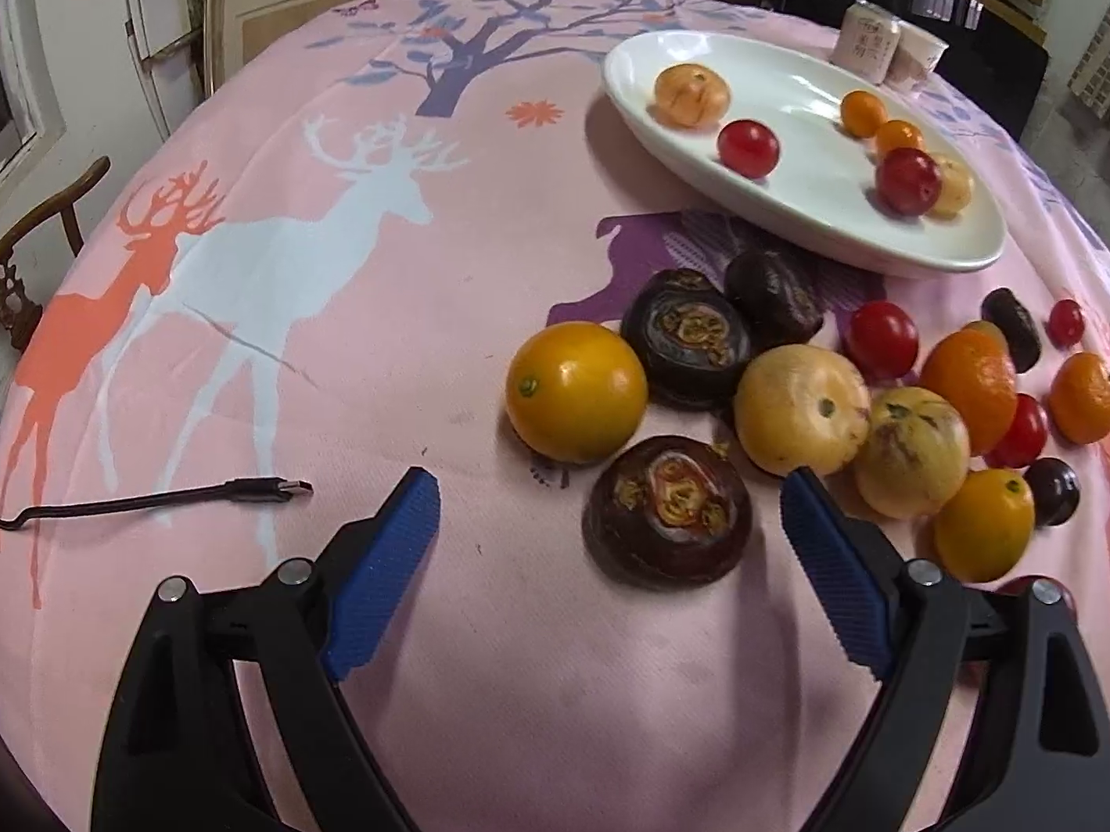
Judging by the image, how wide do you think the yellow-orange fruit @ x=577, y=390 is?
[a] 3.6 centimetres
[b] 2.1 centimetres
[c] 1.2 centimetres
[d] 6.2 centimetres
a
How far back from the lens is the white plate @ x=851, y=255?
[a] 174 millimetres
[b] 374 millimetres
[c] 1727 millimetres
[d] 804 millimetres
a
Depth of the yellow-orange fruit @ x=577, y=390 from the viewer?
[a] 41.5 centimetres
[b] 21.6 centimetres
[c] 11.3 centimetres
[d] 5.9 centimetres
c
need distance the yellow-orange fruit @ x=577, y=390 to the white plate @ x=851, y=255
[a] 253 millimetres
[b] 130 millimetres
b
